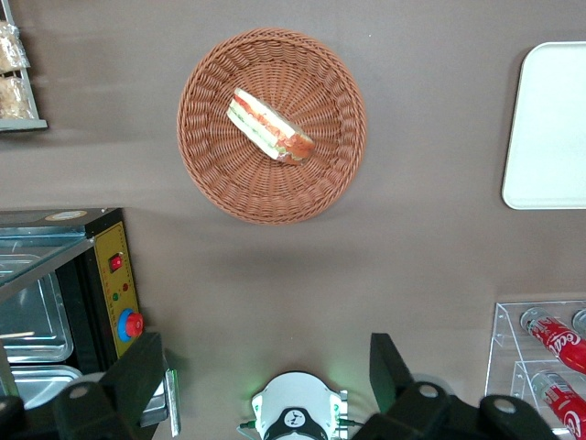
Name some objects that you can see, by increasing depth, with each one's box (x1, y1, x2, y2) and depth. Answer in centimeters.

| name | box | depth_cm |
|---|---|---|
| plastic wrapped bread | [227, 88, 315, 165] | 48.1 |
| round wicker basket | [178, 28, 366, 225] | 55.9 |
| black and yellow oven | [0, 208, 180, 434] | 56.1 |
| red soda bottle | [531, 370, 586, 440] | 57.6 |
| silver metal tray | [0, 255, 73, 363] | 57.7 |
| red soda bottle | [520, 307, 586, 374] | 59.3 |
| white tray | [503, 42, 586, 210] | 60.1 |
| silver metal tray | [11, 366, 81, 410] | 60.2 |

